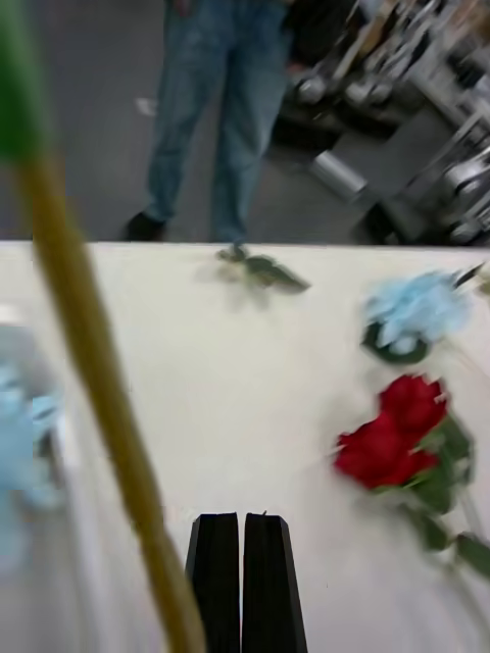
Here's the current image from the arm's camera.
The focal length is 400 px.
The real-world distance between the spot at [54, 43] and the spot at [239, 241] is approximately 180 cm.
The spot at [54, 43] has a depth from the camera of 227 cm.
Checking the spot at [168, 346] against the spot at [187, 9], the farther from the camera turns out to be the spot at [187, 9].
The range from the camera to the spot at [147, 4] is 325 cm.
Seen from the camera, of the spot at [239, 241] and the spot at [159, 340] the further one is the spot at [239, 241].
